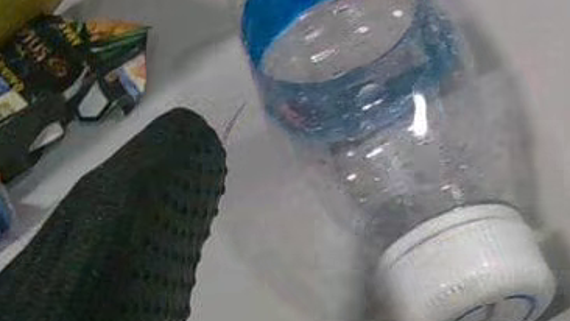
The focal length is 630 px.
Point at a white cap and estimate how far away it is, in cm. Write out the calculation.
Location: (466, 281)
Edge pixels: (390, 312), (537, 249)
Size in pixels = √((537 - 390)² + (312 - 249)²) = 160 px
Physical size ≈ 2.9 cm
Distance = focal length × physical size / size in pixels = 630 × 2.9 / 160 = 11.4 cm
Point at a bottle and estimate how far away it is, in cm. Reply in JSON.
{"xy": [362, 70], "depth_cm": 14.2}
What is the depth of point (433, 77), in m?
0.143
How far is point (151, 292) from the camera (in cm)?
7.2
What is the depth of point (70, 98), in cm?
23.7
